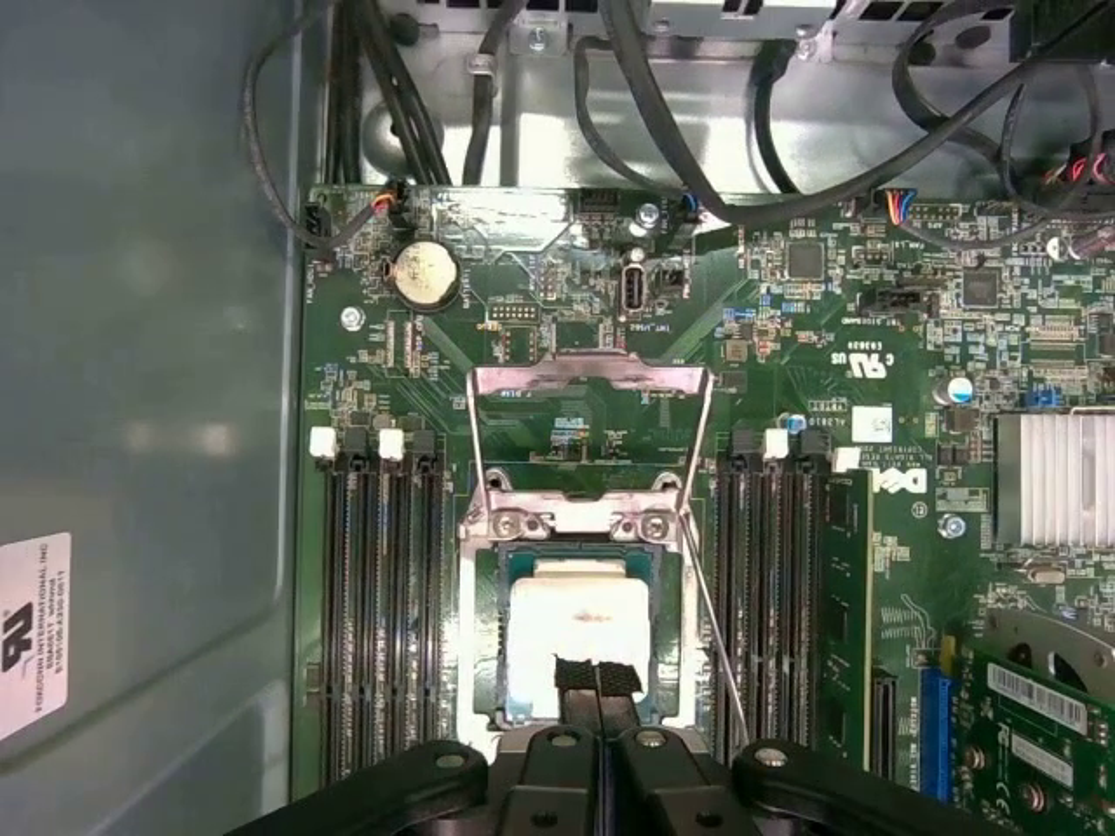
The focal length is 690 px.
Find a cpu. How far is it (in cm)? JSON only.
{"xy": [584, 629], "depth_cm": 21.2}
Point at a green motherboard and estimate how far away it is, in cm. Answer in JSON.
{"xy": [802, 333], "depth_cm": 22.4}
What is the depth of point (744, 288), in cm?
22.5
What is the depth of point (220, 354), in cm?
17.2
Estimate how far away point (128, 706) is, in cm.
13.7
